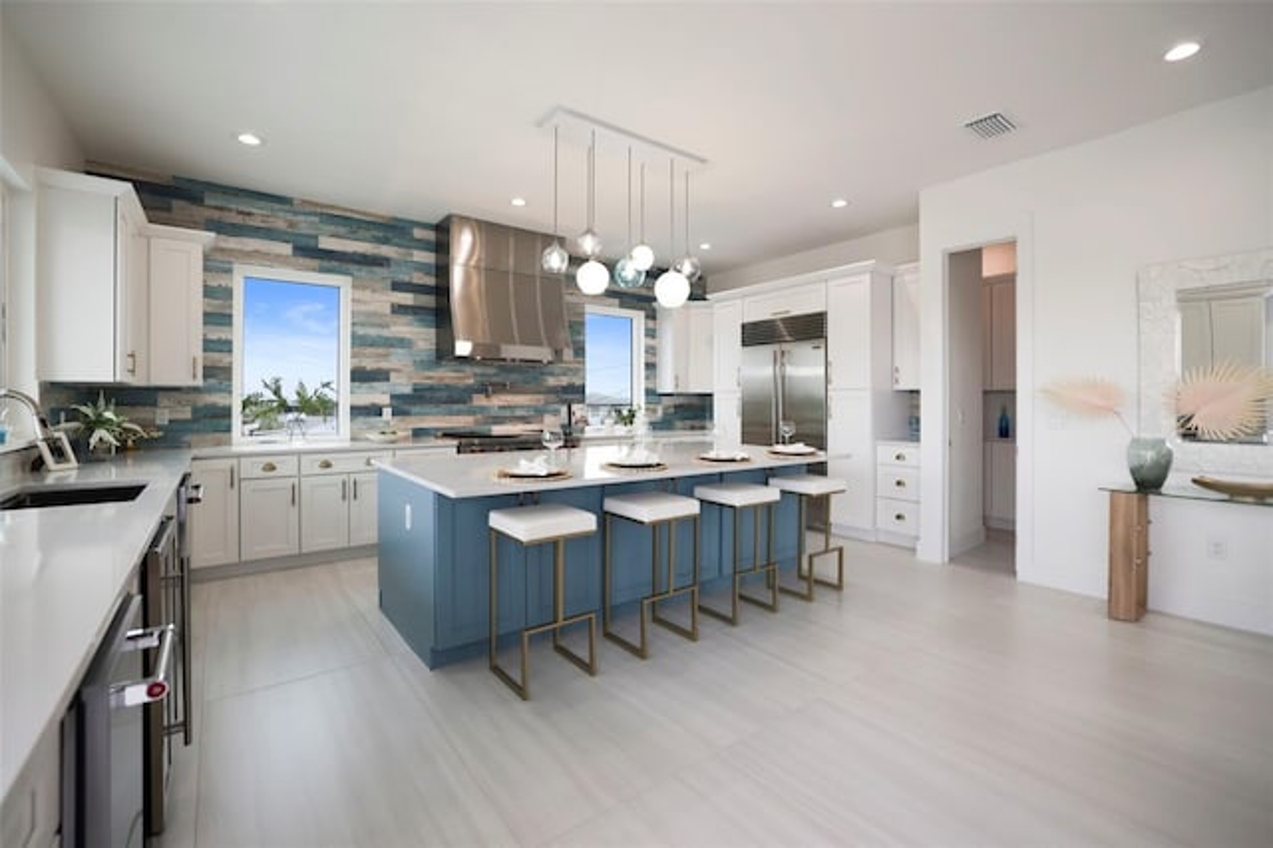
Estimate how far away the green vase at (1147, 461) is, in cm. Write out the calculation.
Endpoints: (1149, 436), (1149, 493)
Real size ≈ 30.7 cm
Size in pixels = 493 - 436 = 57 px
Focal length ≈ 600 px
Distance = focal length · real size / size in pixels = 600 · 30.7 / 57 = 323.2 cm
